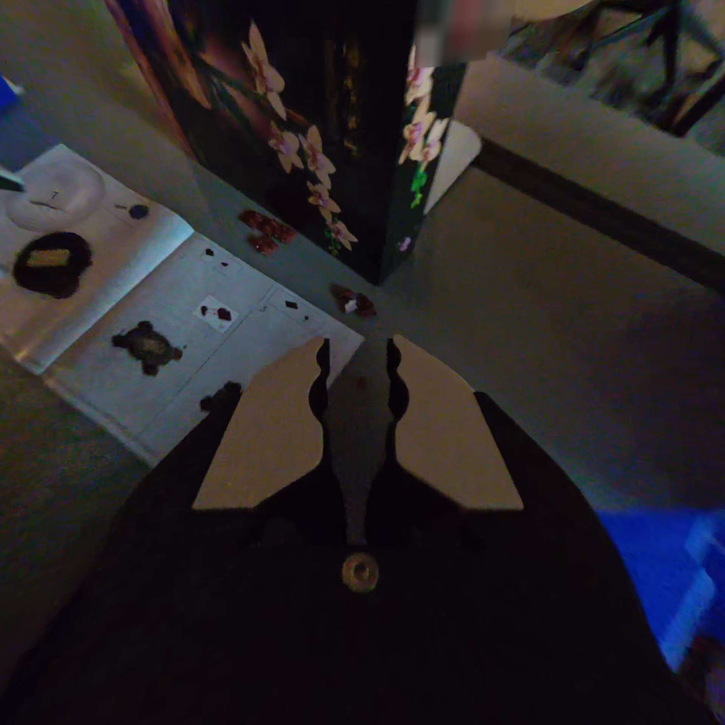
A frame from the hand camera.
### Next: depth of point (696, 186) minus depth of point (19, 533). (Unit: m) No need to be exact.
The gap is 0.13 m.

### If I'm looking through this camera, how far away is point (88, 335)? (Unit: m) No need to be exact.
Point (88, 335) sits about 0.25 m away.

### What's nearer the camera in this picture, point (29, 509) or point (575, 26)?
Looks like point (29, 509).

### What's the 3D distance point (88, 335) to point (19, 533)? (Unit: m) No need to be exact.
The distance is about 0.15 m.

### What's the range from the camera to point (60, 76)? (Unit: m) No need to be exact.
It's roughly 0.36 m from the lens.

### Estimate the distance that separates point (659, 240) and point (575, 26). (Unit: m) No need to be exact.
Around 2.22 m.

